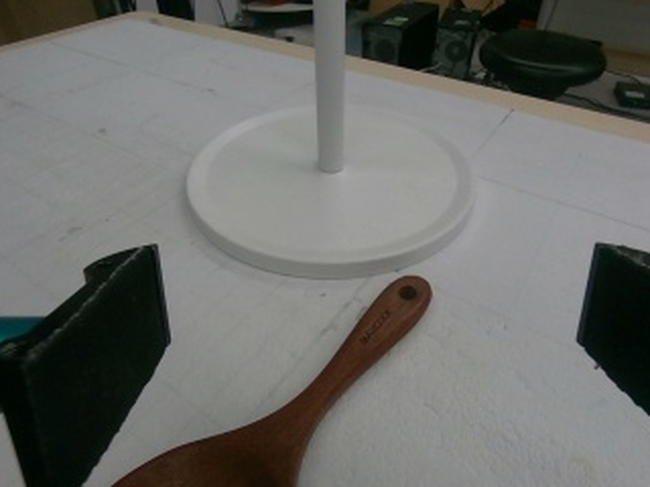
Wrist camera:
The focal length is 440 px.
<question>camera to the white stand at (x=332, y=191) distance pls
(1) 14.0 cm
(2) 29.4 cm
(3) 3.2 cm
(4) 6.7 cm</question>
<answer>2</answer>
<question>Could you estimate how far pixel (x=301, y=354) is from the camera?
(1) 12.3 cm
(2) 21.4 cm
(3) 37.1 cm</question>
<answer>2</answer>
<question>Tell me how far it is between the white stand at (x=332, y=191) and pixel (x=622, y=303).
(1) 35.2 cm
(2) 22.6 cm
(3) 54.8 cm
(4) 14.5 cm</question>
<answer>2</answer>
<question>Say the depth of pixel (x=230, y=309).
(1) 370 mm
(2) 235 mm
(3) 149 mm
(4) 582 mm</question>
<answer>2</answer>
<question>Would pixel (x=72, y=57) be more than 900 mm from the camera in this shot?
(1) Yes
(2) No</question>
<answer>2</answer>
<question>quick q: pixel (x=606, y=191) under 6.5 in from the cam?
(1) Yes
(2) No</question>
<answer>2</answer>
